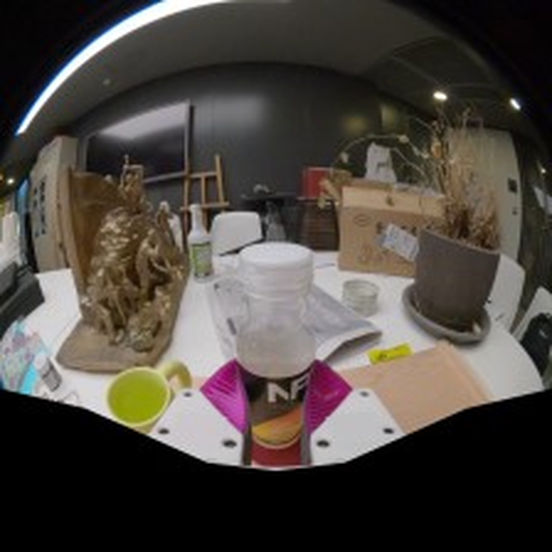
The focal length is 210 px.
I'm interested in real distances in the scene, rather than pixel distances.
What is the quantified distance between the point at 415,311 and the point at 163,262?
607 millimetres

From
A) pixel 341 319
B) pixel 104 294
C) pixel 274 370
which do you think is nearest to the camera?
pixel 274 370

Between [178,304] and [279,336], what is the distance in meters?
0.459

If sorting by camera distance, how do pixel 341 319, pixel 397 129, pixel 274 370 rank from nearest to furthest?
1. pixel 274 370
2. pixel 341 319
3. pixel 397 129

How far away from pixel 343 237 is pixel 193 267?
1.532 feet

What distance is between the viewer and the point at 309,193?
1792mm

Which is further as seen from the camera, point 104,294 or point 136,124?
point 136,124

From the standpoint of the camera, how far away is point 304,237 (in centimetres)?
190.8

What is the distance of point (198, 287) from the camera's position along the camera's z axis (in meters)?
0.589

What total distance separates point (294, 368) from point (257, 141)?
2.304 m

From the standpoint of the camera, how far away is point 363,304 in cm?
42.9

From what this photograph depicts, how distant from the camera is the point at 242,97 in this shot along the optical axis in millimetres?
1680

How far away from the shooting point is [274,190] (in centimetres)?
212.0

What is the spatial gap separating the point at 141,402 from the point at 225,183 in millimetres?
2164

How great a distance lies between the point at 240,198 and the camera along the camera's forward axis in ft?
6.868

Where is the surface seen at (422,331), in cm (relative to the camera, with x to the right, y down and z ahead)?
(31.1, 12.1, 37.1)

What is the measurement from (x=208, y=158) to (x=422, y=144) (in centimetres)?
310.8

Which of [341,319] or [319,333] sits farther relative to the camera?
[341,319]

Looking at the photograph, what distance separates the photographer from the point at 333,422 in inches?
2.85

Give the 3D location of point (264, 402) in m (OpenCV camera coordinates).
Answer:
(-0.007, 0.077, 0.113)

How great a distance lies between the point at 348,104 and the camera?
1846mm

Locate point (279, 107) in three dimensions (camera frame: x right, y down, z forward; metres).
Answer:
(0.025, -1.802, 1.787)

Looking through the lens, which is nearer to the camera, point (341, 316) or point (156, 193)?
point (341, 316)
